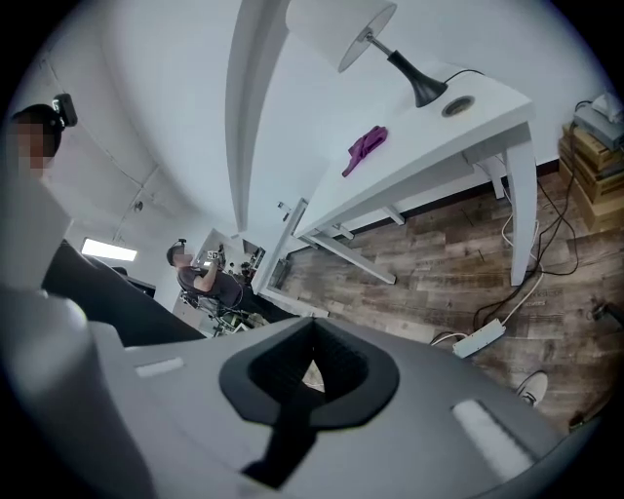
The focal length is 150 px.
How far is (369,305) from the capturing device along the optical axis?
3.340 ft

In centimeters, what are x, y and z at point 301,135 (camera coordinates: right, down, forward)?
(-8.6, -69.2, 79.7)

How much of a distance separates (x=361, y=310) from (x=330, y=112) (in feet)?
4.293

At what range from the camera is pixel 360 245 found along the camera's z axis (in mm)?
1485

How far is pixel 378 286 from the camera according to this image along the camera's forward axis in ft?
3.386

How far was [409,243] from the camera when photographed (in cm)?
95.4

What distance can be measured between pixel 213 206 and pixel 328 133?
2431 millimetres

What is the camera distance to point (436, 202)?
0.808m

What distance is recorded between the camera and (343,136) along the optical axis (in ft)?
2.342

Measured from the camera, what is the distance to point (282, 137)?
0.853 m

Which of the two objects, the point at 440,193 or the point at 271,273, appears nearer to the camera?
the point at 440,193

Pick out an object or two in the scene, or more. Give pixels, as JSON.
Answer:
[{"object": "lamp", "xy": [337, 24]}]

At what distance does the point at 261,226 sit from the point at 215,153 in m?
1.780

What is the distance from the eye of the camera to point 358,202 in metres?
0.333

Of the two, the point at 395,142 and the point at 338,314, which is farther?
the point at 338,314

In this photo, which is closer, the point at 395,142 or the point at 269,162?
the point at 395,142

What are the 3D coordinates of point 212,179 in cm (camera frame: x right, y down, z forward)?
(-118.5, -75.9, 140.0)

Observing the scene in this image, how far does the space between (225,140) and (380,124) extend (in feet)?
3.282
